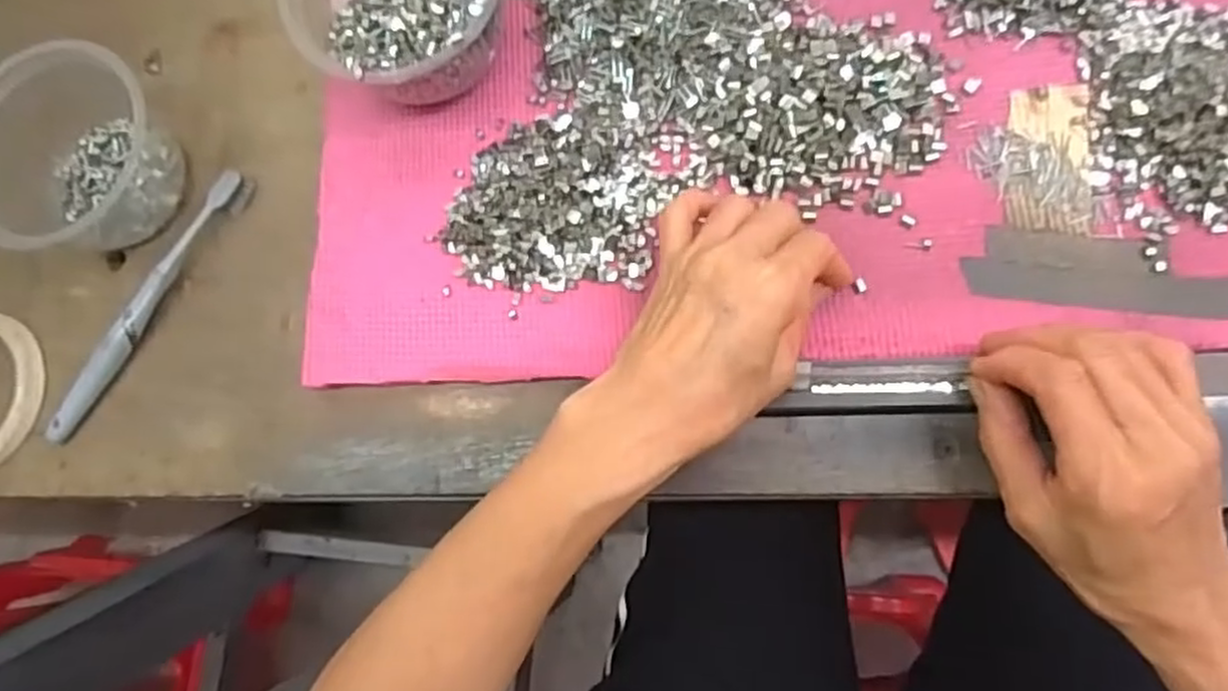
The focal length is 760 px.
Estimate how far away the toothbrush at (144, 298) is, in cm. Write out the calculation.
Edge pixels: (242, 174), (48, 442)
Real size across the line of sight ≈ 18.8 cm
Apparent size = √((242 − 48)² + (442 − 174)²) = 331 px
Distance = focal length × real size ÷ apparent size = 760 × 18.8 ÷ 331 = 43.2 cm
